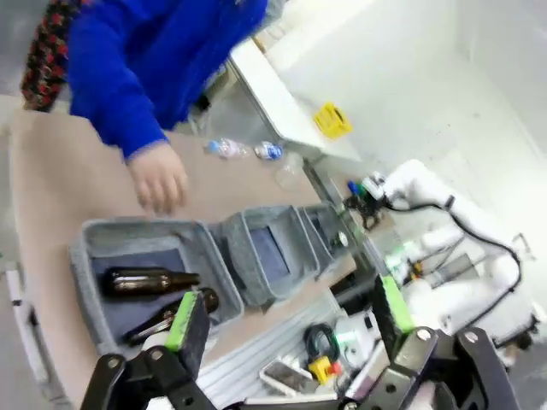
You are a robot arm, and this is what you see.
more remote of the spot at pixel <152, 299> and the spot at pixel <456, 15>: spot at pixel <456, 15>
the spot at pixel <116, 265> depth beyond the spot at pixel <110, 344> (cm): 13.9
the spot at pixel <56, 85> range from camera (cm): 101.2
the spot at pixel <116, 265> / the spot at pixel <456, 15> distance (cm): 344.8
the spot at pixel <483, 164>/the spot at pixel <376, 118> farther from lens: spot at pixel <376, 118>
Distance (the spot at pixel <152, 299>, the spot at pixel <483, 164>) (cm): 363.0
